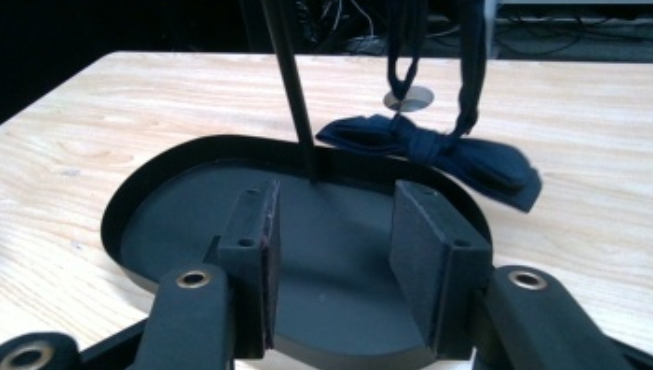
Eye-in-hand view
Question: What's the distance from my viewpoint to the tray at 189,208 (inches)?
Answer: Approx. 13.6 inches

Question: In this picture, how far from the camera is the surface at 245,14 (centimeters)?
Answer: Approx. 140.8 centimeters

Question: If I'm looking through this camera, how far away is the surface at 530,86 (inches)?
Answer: Approx. 15.5 inches

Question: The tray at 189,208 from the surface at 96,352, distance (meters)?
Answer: Approx. 0.297 meters

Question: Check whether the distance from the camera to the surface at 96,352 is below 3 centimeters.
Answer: No

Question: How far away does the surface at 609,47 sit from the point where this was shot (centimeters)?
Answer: Approx. 153.8 centimeters

